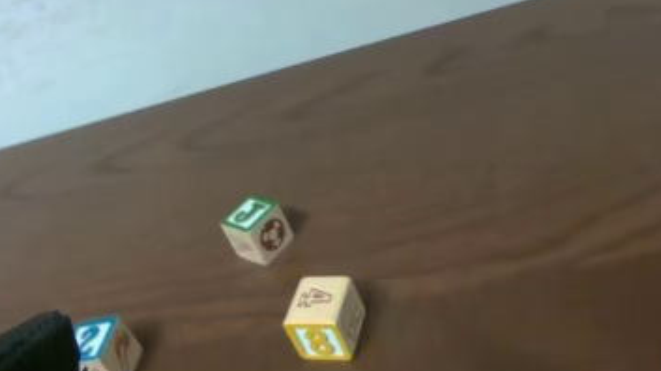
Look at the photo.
width across the block at 326,313 (millimetres): 42
the cube at 255,229 aperture needed (millimetres): 40
spatial distance the block at 326,313 to the cube at 255,229 (millimetres): 97
